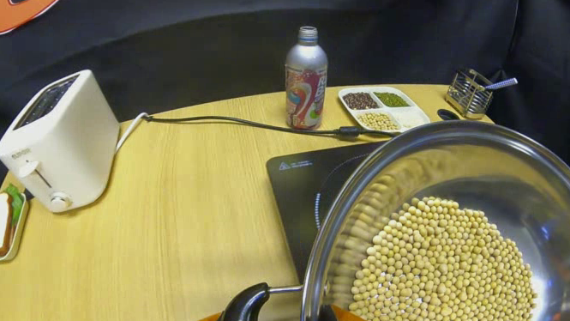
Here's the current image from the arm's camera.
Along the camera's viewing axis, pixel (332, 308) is 119 mm out.
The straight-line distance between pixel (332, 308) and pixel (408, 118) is 435 mm.
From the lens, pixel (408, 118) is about 463 mm away.
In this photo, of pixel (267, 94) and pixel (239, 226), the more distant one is pixel (267, 94).
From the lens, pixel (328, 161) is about 331 mm away.
